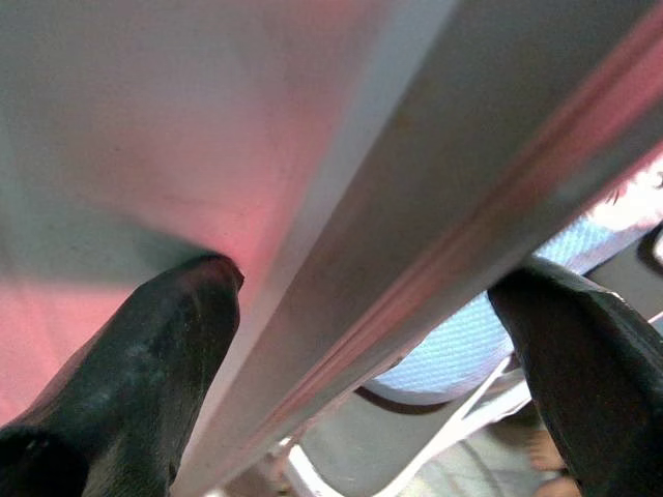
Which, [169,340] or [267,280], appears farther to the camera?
[267,280]

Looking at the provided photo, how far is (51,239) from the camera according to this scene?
88mm

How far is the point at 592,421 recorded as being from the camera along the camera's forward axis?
68mm

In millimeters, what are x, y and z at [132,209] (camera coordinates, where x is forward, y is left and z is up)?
(87, 42, 7)

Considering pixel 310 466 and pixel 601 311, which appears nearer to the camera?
pixel 601 311

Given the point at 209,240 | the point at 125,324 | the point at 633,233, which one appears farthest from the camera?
the point at 633,233

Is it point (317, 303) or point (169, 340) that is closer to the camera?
point (169, 340)

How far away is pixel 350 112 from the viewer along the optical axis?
0.228 feet

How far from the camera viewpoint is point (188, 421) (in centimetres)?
7.5

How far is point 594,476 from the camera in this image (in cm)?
6.7

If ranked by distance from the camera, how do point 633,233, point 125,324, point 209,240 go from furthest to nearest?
point 633,233 > point 209,240 > point 125,324

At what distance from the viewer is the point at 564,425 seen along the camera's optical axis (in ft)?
0.242

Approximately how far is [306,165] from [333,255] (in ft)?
0.066

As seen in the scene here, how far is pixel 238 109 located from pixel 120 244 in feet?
0.140

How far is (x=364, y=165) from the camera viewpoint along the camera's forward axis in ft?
0.247

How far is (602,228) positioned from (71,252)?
16.93 inches

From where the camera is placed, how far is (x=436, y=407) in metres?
0.495

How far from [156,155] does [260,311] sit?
5.0 cm

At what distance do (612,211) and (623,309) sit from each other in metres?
0.381

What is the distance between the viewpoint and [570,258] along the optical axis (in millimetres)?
400

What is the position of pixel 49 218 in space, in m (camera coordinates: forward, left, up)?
(0.087, 0.060, 0.005)

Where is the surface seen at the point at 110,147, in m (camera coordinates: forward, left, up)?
(0.076, 0.041, 0.018)

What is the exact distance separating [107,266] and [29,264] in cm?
1.6
